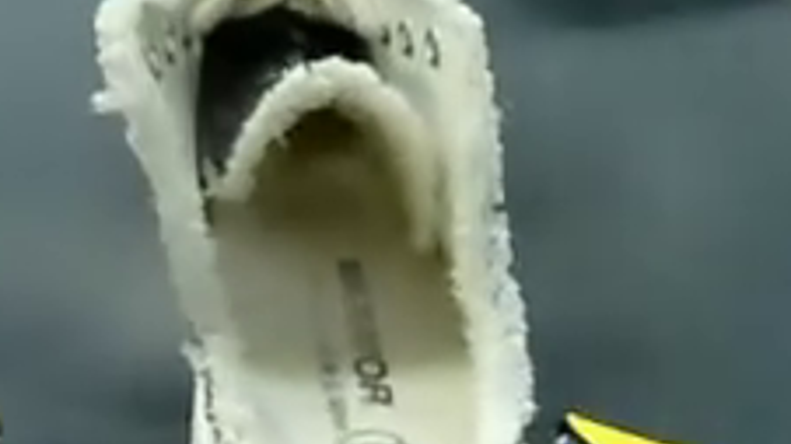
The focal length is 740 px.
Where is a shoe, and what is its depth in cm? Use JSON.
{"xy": [341, 249], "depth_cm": 19.8}
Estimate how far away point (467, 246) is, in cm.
15.7
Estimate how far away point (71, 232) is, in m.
0.24
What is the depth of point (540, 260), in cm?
24.0
